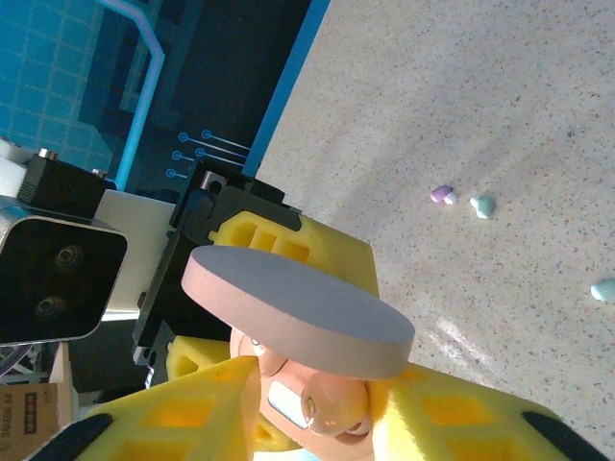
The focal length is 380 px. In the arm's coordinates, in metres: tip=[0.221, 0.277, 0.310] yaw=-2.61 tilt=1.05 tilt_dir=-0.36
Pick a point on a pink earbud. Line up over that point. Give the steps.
Pink earbud: at (333, 400)
Spot straight below the gripper: (329, 372)
Gap right in the image ≈ 0.000 m
Gap up in the image ≈ -0.007 m
Image right, in the arm's axes = (cos(yaw), sin(yaw)) = (cos(-2.61), sin(-2.61)) = (-0.862, -0.507)
Image up, in the arm's axes = (-sin(yaw), cos(yaw)) = (0.507, -0.862)
Move = gap right · image right + gap up · image up = 0.000 · (-0.862, -0.507) + (-0.007) · (0.507, -0.862) = (-0.004, 0.006) m
New position = tip + move = (0.221, 0.277) + (-0.004, 0.006) = (0.217, 0.283) m
Length of the move = √((-0.004)² + 0.006²) = 0.007 m
Lined up before the move (within 0.02 m)? 0.007 < 0.02, so yes
